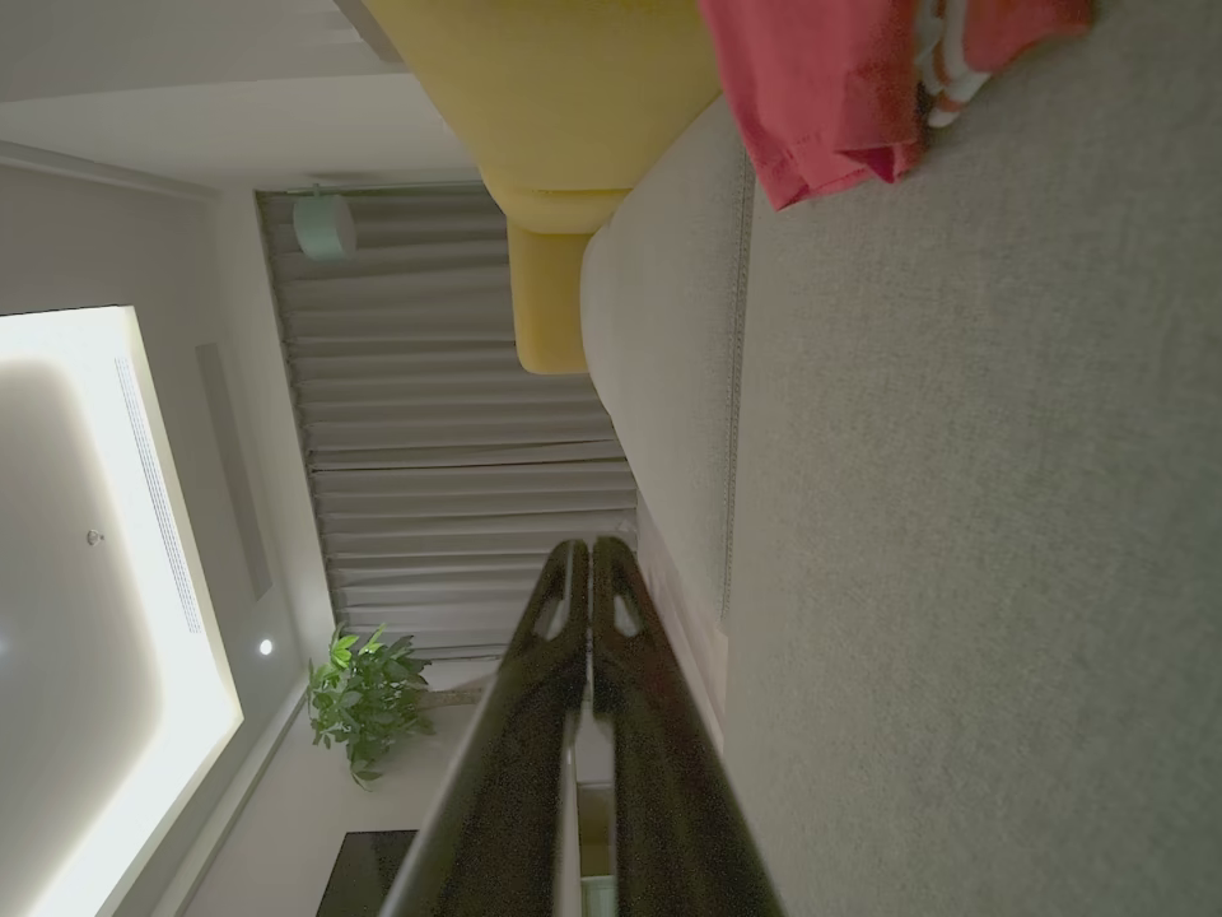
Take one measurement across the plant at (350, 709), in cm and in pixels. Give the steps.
Actual size ~ 70.0 cm
Endpoints: (315, 740), (413, 657)
Apparent size = sqrt((413 - 315)**2 + (740 - 657)**2) = 128 px
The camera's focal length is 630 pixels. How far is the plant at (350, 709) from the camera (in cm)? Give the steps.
Depth = focal length * actual size / apparent size = 630 * 70.0 / 128 = 344.5 cm
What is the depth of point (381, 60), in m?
1.54
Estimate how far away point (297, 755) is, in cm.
355.8
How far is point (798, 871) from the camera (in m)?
0.30
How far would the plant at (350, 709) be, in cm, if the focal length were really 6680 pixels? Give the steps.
Depth = focal length * actual size / apparent size = 6680 * 70.0 / 128 = 3653.1 cm
